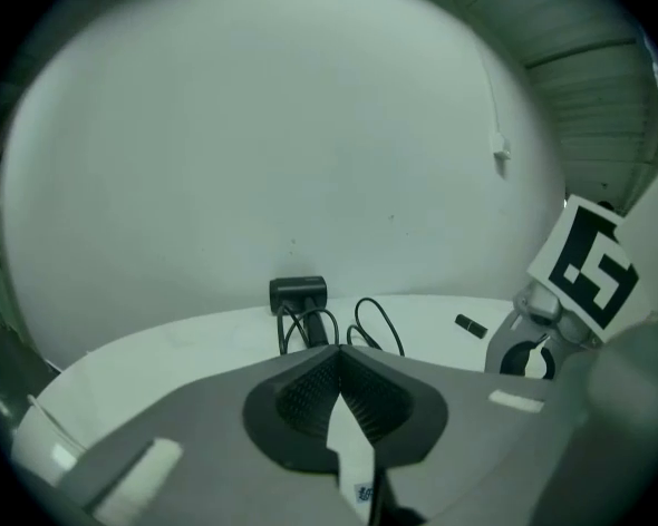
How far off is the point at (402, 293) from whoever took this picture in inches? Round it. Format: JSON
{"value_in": 19}
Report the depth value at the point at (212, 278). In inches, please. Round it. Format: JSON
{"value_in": 14}
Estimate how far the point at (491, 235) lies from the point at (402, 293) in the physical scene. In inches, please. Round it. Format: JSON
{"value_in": 19}
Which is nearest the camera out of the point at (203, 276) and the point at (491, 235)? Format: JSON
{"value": "point at (203, 276)"}
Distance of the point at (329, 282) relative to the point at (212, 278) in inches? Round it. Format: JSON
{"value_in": 11}
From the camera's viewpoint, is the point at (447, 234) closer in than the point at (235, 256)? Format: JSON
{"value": false}
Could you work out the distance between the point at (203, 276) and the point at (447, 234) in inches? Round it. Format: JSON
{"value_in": 27}
